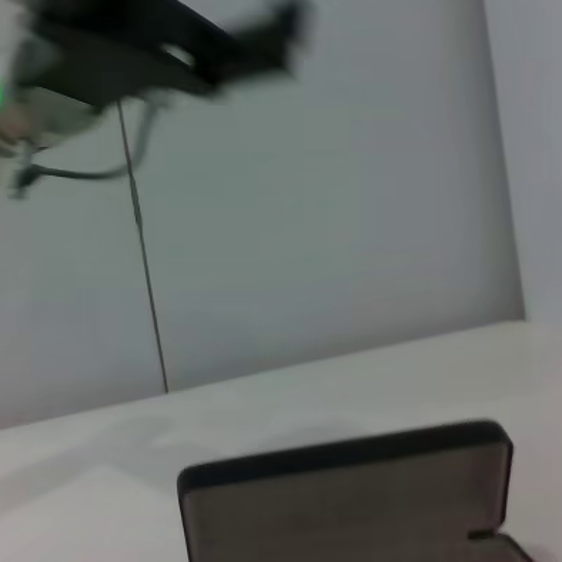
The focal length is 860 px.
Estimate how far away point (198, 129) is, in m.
0.823
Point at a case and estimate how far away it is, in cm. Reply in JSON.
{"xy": [350, 494], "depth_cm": 43.2}
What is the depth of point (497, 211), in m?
0.889
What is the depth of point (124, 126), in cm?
81.0
